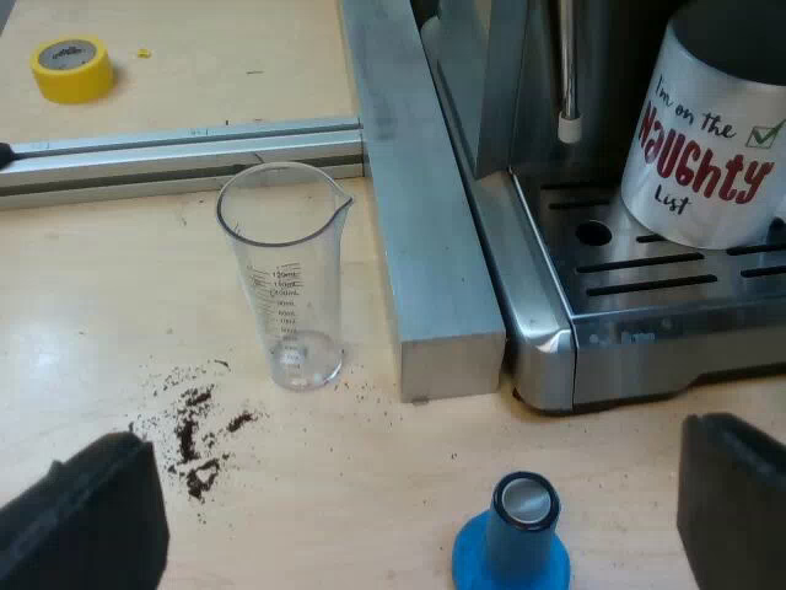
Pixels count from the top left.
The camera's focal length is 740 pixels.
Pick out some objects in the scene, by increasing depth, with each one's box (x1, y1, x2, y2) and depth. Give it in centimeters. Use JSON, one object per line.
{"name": "blue coffee tamper", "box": [452, 472, 570, 590], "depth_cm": 27.7}
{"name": "white mug", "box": [621, 0, 786, 248], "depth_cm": 34.4}
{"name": "clear plastic measuring cup", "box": [217, 162, 354, 390], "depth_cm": 35.3}
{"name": "metal bar", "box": [341, 0, 505, 401], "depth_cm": 35.5}
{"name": "silver espresso machine", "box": [421, 0, 786, 412], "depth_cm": 39.3}
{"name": "metal bar", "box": [0, 119, 364, 209], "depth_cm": 46.8}
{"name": "yellow tape roll", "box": [31, 37, 113, 103], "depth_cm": 54.4}

